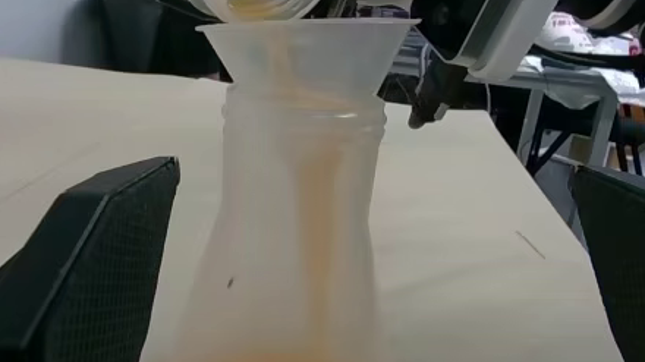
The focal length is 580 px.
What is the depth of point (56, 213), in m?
0.07
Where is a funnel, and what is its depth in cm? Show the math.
Location: (332, 57)
Opposite edges: (308, 19), (308, 91)
Apparent size = 91 - 19 = 72 px
Physical size ≈ 1.6 cm
Depth = focal length · physical size / apparent size = 580 · 1.6 / 72 = 12.9 cm
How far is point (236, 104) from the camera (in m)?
0.13
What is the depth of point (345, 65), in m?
0.13
